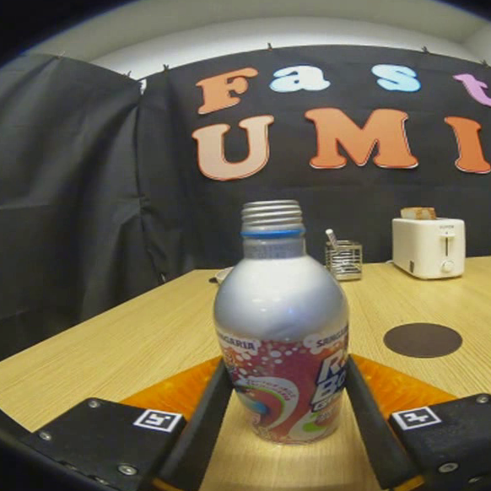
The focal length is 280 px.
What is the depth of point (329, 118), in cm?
73.4
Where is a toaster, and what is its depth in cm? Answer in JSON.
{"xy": [428, 246], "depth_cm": 50.1}
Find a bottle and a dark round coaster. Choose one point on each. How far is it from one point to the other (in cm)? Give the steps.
Bottle: pixel (282, 328), depth ≈ 10.5 cm
Dark round coaster: pixel (423, 339), depth ≈ 28.1 cm
Gap in the image plane ≈ 18.3 cm
Depth gap = 28.1 − 10.5 = 17.6 cm
Distance = √(gap in the image plane² + depth gap²) = √(18.3² + 17.6²) = 25.4 cm
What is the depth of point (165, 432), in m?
0.067
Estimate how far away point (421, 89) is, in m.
0.619
